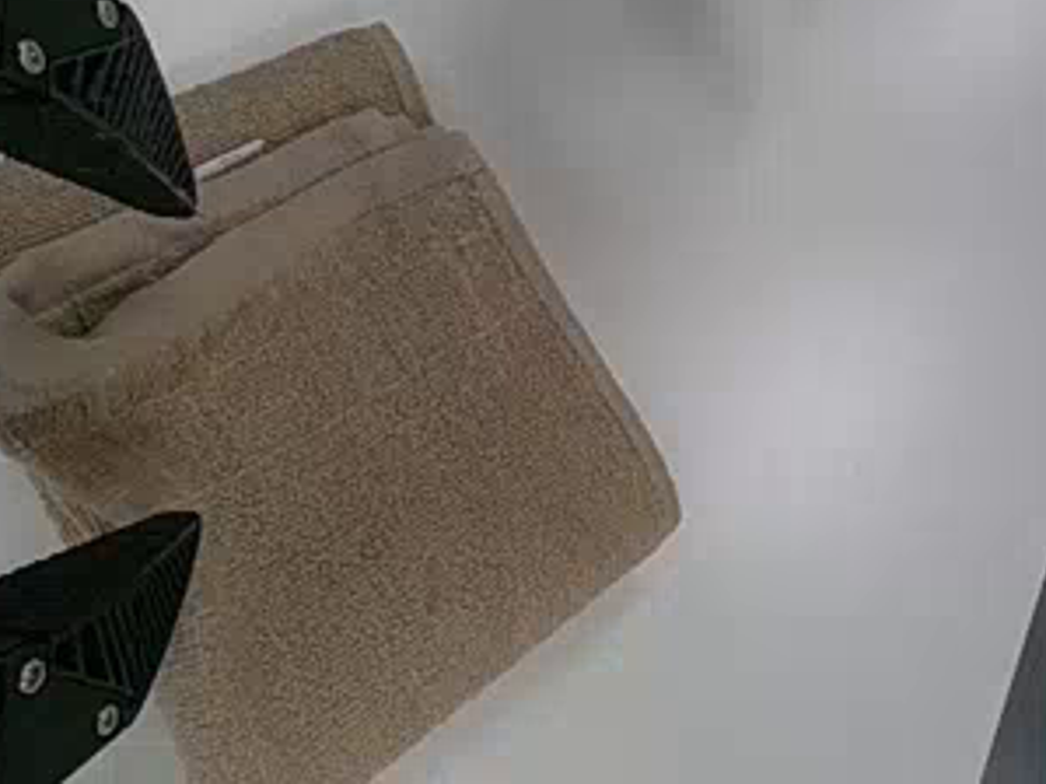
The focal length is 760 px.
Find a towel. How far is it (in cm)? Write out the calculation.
Position in the image: (376, 414)
Edge pixels: (64, 535), (538, 257)
Size in the image = sqrt((538 - 64)^2 + (535 - 257)^2) = 550 px
Real size: about 17.7 cm
Depth = focal length * real size / size in the image = 760 * 17.7 / 550 = 24.5 cm
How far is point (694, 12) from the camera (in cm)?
36.0
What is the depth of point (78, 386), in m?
0.213
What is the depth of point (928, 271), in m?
0.392
